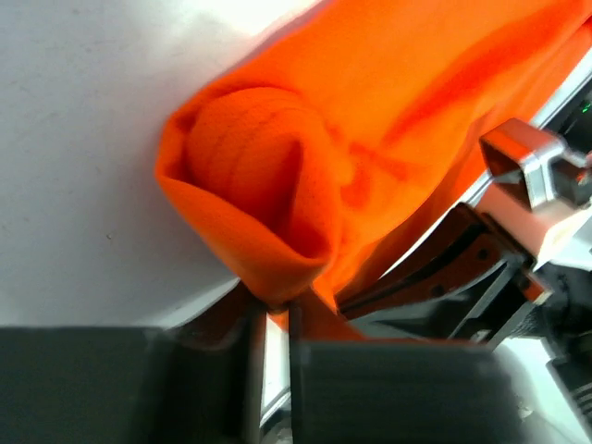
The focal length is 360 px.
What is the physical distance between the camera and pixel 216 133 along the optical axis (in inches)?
3.51

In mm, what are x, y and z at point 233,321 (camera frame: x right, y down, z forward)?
(-14, 22, 84)

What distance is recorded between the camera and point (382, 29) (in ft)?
0.347

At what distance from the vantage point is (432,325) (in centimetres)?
23.0

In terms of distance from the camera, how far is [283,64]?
93 millimetres

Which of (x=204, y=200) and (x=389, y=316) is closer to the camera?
(x=204, y=200)

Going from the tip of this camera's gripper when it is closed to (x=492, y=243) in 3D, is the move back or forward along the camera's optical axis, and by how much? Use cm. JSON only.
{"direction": "forward", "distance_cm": 5.3}

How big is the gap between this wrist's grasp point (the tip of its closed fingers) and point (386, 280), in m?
0.109

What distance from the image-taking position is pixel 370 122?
129mm

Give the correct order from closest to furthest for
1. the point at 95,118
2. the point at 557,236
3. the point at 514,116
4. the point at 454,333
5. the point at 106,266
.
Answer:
the point at 95,118
the point at 106,266
the point at 557,236
the point at 454,333
the point at 514,116

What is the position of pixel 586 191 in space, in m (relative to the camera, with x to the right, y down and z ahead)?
(0.155, -0.017, 0.189)

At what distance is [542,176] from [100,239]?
0.683ft

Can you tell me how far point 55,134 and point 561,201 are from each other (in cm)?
23.4

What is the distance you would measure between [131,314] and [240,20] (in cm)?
9.2

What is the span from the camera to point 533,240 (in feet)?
0.667

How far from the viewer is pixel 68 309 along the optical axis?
97 mm

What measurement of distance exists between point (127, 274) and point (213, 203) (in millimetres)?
36

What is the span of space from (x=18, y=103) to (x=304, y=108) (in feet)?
0.203

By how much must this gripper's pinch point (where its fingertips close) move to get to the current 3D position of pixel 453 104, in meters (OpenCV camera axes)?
(0.074, -0.069, 0.004)

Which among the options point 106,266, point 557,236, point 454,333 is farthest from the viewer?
point 454,333

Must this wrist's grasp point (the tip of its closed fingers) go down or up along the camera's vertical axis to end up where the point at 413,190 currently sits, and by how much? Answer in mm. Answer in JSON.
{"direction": "up", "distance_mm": 32}

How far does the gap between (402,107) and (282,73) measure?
0.063 metres

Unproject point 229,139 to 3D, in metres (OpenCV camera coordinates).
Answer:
(-0.016, -0.021, 0.090)

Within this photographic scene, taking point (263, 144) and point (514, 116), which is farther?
point (514, 116)

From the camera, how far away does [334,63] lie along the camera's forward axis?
101 millimetres

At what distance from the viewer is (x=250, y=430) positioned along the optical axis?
0.249 feet

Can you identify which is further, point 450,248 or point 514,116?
point 514,116
